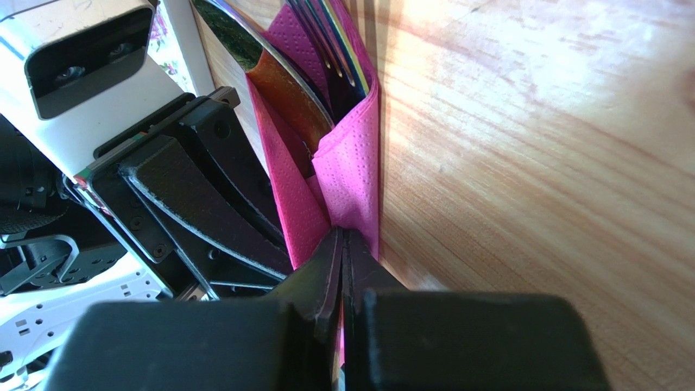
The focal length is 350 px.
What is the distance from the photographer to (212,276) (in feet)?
0.570

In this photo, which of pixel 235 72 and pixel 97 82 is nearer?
pixel 97 82

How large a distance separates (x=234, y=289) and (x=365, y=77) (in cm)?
13.6

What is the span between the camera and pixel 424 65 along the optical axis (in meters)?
0.076

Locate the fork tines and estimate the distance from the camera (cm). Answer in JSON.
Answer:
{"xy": [330, 49], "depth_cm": 9.7}

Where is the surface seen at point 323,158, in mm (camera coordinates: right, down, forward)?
(-6, -12, 118)

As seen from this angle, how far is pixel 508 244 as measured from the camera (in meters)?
0.079

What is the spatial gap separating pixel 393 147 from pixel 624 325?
0.211 feet

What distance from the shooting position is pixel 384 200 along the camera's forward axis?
0.397ft

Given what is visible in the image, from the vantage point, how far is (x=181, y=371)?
3.0 centimetres

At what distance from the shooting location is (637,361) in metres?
0.064

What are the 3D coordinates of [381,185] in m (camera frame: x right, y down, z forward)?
(0.013, -0.003, 0.118)

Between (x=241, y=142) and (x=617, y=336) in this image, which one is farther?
(x=241, y=142)

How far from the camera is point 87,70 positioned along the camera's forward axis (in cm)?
11.6

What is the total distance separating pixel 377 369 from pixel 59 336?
50.4cm

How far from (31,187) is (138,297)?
1.175 ft

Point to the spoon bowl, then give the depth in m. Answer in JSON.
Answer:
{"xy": [281, 86], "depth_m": 0.117}

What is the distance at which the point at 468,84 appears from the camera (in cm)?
6.8

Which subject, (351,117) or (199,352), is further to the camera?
(351,117)
